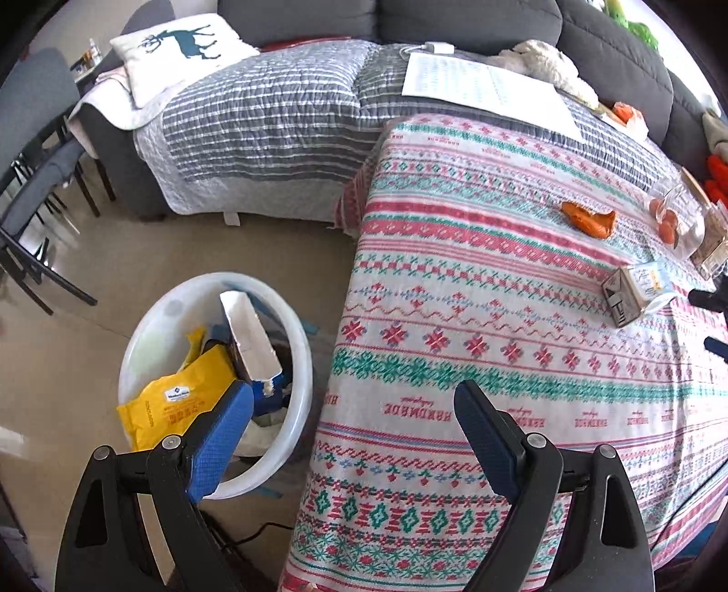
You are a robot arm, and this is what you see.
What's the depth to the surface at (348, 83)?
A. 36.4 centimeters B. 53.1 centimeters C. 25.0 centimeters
A
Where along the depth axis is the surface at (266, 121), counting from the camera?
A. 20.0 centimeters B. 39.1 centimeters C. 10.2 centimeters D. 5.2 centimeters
B
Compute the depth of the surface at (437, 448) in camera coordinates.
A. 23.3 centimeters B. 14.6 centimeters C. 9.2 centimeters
B
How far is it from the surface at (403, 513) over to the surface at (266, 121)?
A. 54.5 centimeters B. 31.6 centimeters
A
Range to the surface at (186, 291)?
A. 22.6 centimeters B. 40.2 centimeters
A
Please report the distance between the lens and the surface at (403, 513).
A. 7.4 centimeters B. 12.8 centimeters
B
